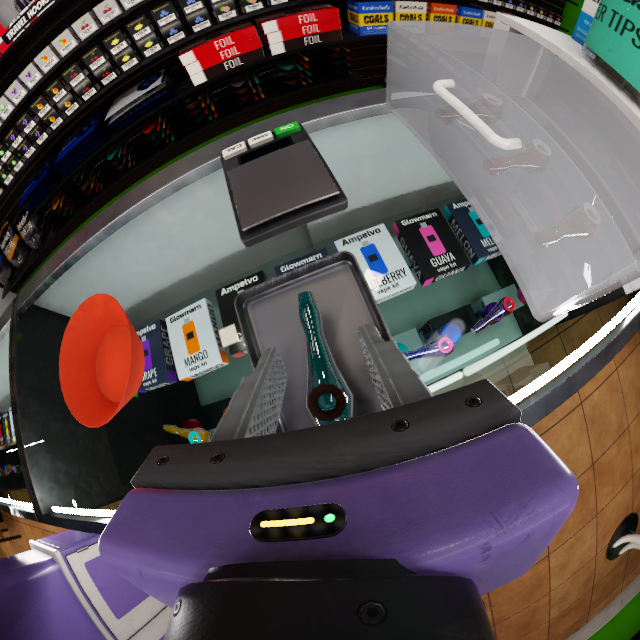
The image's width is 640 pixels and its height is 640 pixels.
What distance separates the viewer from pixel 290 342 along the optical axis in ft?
0.757

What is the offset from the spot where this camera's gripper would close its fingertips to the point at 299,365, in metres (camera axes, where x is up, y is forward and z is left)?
(-0.015, 0.041, 0.018)

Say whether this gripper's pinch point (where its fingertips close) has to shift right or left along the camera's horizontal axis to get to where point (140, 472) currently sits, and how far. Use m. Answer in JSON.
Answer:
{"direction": "left", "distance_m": 0.056}

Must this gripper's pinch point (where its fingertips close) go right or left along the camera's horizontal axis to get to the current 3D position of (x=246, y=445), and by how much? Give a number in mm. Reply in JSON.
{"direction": "left", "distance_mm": 22}

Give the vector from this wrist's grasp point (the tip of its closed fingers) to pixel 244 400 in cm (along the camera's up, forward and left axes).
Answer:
(-1.4, -6.6, 3.6)

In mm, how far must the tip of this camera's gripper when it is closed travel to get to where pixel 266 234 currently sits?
132

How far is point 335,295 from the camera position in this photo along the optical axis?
235mm

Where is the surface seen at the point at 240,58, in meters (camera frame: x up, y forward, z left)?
(1.041, 0.710, 0.317)

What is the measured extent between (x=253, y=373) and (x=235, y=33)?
4.012ft

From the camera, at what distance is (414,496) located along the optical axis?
0.042 meters

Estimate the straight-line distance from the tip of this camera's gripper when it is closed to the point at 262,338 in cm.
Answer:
7.2

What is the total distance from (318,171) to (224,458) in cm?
25.5

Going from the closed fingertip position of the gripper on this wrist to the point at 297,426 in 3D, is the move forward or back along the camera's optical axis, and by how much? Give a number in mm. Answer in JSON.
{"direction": "forward", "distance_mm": 29}

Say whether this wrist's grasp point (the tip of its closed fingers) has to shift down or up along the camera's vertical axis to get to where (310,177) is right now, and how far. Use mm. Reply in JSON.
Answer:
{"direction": "up", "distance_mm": 159}

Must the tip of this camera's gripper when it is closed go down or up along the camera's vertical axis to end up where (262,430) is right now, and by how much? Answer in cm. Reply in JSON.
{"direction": "down", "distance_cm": 2.6}

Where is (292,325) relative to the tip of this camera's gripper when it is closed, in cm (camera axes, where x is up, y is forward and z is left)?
(1.7, 5.0, 2.5)

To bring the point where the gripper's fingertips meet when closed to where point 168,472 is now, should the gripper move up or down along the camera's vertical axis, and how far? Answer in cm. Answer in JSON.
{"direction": "down", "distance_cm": 2.2}

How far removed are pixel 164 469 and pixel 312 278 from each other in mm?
199

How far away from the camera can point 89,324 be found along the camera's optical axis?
243mm

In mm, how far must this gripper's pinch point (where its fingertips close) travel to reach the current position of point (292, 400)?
61
